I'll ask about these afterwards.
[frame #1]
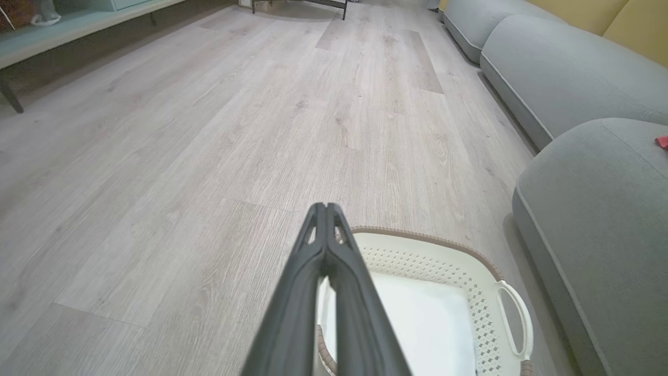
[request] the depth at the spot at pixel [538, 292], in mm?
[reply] 584 millimetres.
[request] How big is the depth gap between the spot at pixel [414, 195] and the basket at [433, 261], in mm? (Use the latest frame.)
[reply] 275 millimetres.
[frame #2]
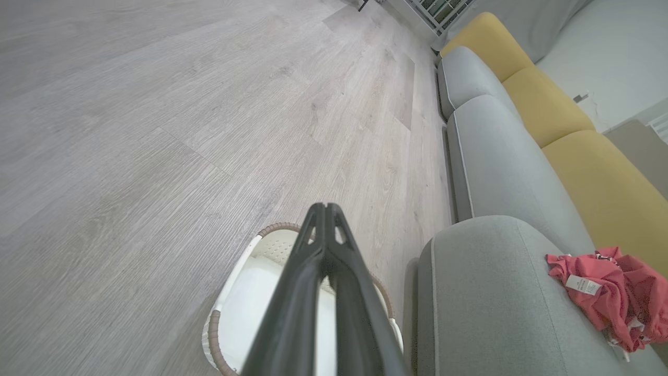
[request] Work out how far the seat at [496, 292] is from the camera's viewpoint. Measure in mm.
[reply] 525 millimetres.
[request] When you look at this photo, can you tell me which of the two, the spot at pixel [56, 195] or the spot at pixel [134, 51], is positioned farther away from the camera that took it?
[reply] The spot at pixel [134, 51].
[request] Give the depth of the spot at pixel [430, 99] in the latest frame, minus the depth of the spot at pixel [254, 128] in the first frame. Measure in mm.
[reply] 1062 millimetres.
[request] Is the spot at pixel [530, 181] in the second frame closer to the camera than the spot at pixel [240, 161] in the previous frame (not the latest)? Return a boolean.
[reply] False
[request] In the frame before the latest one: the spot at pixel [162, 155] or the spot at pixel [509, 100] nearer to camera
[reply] The spot at pixel [162, 155].
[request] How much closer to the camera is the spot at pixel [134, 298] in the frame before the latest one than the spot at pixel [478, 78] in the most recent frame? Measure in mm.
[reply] 1278 millimetres.
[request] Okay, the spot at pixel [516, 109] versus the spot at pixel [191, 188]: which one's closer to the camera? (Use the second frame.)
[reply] The spot at pixel [191, 188].
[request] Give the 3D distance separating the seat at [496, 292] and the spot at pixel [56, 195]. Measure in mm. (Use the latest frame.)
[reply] 816 millimetres.
